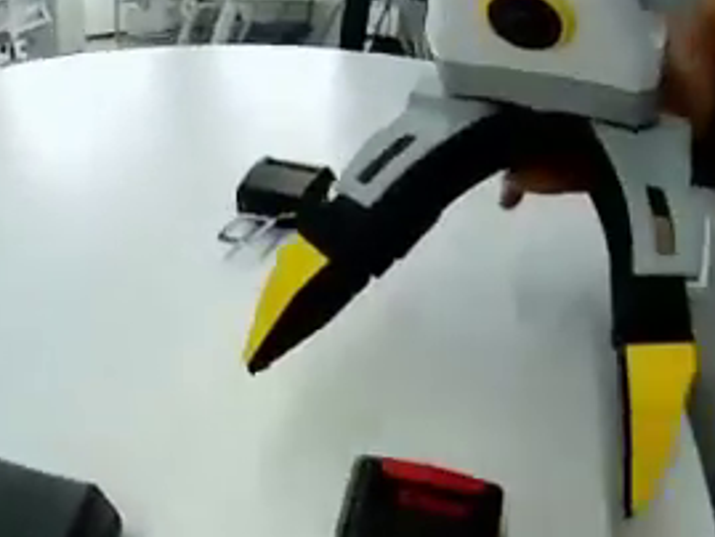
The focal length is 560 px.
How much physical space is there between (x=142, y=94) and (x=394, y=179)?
47.5cm

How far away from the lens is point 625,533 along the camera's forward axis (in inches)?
7.14

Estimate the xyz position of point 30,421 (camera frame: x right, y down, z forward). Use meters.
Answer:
(-0.144, 0.059, 0.210)

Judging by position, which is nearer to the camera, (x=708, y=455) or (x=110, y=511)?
(x=110, y=511)

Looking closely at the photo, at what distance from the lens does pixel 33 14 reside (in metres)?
3.317

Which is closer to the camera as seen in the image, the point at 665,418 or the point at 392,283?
the point at 665,418

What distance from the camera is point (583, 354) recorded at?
26.3cm

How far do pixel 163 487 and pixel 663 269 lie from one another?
188 mm

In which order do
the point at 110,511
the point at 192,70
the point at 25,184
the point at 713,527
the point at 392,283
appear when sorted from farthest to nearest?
the point at 192,70 > the point at 25,184 > the point at 392,283 > the point at 713,527 > the point at 110,511

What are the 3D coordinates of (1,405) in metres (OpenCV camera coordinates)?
(-0.164, 0.053, 0.216)

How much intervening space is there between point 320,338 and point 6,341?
0.164m

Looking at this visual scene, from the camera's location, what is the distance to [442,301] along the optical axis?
28.7 cm

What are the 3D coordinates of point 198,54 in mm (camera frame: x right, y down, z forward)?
(-210, -300, 706)

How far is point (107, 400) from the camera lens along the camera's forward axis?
222mm

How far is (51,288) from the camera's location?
28.5cm

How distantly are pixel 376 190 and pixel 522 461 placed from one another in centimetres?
11.9

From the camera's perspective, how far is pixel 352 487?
0.543 ft

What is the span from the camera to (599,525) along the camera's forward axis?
0.185 meters

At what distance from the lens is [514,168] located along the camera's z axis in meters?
0.209

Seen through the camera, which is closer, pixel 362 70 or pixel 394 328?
pixel 394 328

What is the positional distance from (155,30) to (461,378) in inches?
170.97

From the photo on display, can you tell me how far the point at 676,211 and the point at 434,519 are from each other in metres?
0.123

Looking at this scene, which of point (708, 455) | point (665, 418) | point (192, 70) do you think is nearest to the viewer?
point (665, 418)
